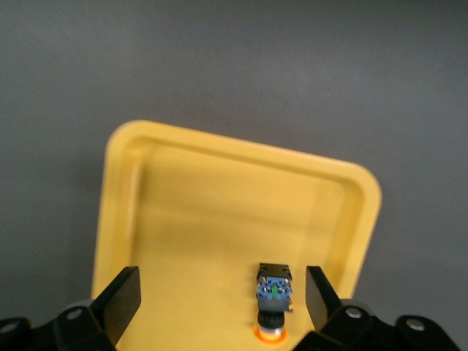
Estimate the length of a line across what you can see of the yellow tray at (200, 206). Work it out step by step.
Actual span ≈ 26.7 cm
Edges: (99, 228), (357, 278)
Span in pixels = √((357 − 99)² + (278 − 228)²) = 263 px
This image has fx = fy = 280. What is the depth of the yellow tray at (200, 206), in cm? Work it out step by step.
Depth = focal length × actual span ÷ span in pixels = 280 × 26.7 ÷ 263 = 28.4 cm
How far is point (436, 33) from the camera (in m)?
0.260
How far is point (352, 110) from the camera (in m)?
0.278
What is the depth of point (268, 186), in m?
0.296
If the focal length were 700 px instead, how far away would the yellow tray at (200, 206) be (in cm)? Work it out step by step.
Depth = focal length × actual span ÷ span in pixels = 700 × 26.7 ÷ 263 = 71.1 cm
